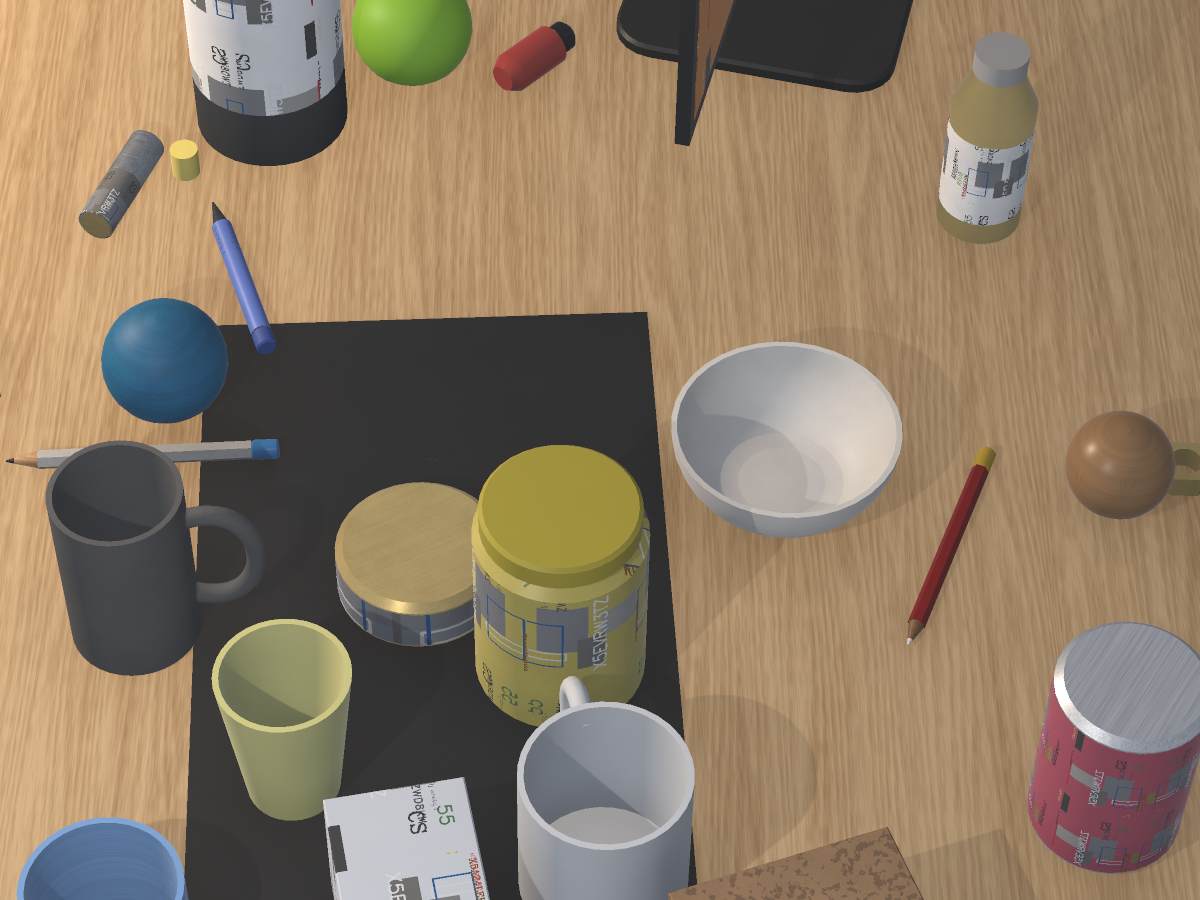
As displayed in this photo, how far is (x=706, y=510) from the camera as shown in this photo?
5.259 ft

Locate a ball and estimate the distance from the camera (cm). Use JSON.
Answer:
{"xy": [164, 360], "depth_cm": 158.4}

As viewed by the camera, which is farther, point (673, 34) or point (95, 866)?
point (673, 34)

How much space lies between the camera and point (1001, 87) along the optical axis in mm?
1650

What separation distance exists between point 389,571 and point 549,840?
0.210 meters

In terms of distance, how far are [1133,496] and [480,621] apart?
1.145ft

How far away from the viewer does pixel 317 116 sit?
1.749m

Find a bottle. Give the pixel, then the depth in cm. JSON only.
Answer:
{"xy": [988, 143], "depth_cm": 167.1}

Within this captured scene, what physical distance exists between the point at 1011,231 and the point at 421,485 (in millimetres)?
394

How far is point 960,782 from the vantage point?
1495mm

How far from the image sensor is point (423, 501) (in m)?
1.556

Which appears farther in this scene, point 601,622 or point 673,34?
point 673,34

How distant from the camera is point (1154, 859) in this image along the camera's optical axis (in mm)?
1459

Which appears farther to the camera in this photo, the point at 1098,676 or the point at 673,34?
the point at 673,34

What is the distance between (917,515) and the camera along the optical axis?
1602 mm

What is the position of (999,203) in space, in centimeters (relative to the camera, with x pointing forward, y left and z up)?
(170.7, -22.4, 13.8)

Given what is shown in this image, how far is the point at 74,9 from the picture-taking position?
184.8 centimetres

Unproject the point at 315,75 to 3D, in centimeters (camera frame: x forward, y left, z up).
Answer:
(172.6, 16.1, 21.2)

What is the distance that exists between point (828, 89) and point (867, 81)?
24 millimetres
